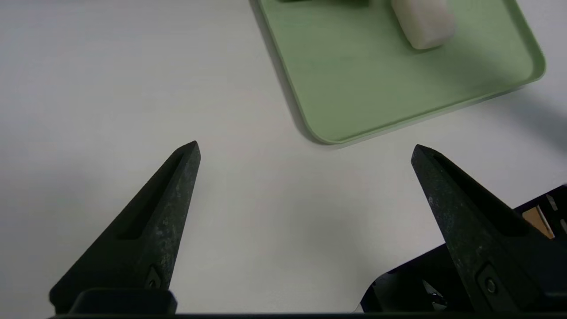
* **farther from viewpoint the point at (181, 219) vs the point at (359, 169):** The point at (359, 169).
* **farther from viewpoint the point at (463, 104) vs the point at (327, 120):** The point at (463, 104).
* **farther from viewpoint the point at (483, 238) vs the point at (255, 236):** The point at (255, 236).
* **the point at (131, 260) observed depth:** 0.068m.
